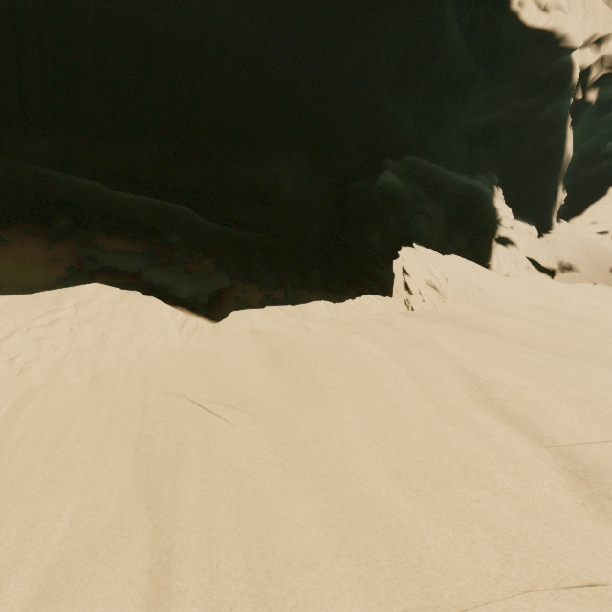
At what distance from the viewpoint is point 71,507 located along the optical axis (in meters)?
3.21

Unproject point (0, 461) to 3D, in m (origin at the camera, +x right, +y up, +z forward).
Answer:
(-4.36, -2.22, 4.37)

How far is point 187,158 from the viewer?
18.7 meters

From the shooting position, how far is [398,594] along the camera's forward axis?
1999 mm

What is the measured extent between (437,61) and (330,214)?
1340 centimetres

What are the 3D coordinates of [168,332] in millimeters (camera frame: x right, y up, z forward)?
(-4222, -809, 9414)

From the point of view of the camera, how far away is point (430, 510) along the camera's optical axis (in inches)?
95.0

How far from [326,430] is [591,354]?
355 cm

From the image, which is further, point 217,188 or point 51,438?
point 217,188

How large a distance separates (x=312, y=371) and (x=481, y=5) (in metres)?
32.6

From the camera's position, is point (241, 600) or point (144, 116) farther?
point (144, 116)

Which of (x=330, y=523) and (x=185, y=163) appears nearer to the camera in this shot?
(x=330, y=523)

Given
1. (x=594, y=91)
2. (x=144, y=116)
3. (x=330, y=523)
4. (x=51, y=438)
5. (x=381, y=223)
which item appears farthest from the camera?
(x=594, y=91)

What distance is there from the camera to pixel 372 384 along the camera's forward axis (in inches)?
147

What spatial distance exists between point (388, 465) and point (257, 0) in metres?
24.3

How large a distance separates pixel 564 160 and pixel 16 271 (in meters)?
51.2

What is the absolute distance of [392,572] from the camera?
2104 mm

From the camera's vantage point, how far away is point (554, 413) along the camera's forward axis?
2.88m

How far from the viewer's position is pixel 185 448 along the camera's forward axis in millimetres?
3416

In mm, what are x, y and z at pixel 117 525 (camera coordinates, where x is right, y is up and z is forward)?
(-1796, -2087, 2910)

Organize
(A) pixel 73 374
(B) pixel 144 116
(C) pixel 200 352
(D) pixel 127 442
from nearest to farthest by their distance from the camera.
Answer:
1. (D) pixel 127 442
2. (C) pixel 200 352
3. (A) pixel 73 374
4. (B) pixel 144 116

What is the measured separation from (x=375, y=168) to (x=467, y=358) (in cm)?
2558

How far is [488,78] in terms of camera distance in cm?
2539
